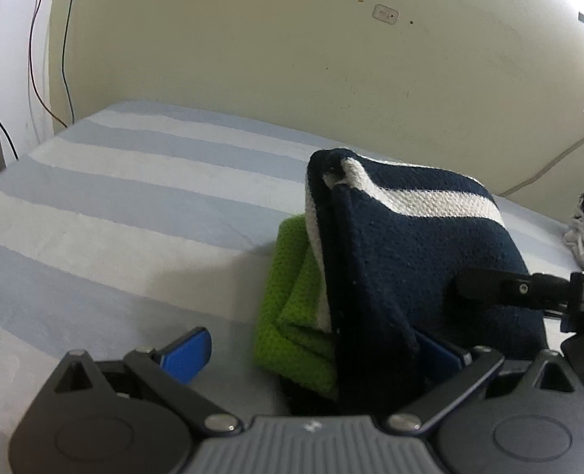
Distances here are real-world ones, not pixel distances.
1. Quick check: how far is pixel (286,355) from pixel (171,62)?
55.1 centimeters
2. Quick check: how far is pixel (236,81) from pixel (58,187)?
35.3 centimeters
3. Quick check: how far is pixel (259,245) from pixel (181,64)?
43.1 centimeters
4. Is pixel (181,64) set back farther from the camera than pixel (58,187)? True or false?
true
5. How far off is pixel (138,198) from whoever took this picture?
28.3 centimeters
